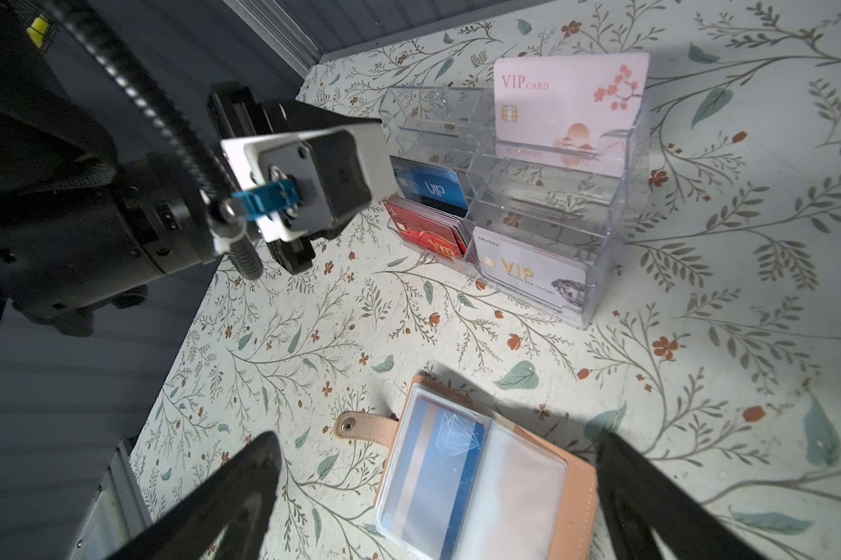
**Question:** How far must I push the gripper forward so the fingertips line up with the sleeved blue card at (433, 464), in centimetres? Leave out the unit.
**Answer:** 8.4

